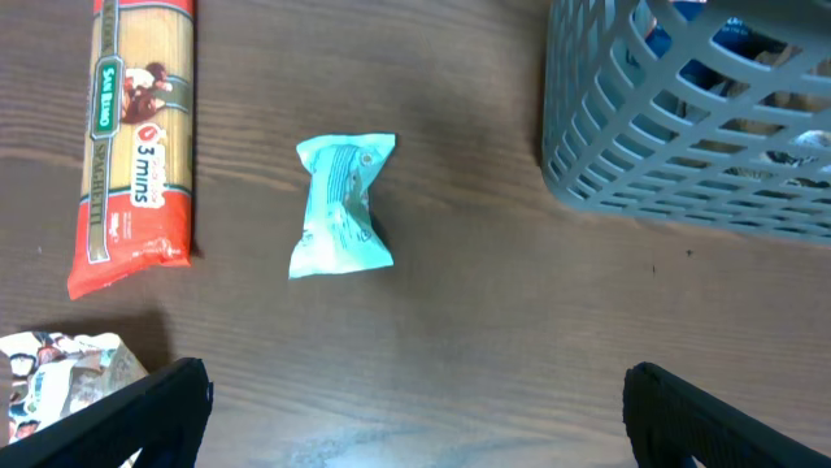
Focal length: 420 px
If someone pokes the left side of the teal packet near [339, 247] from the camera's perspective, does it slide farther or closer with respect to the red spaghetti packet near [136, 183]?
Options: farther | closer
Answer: farther
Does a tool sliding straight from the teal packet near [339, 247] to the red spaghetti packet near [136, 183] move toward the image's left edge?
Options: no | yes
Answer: yes
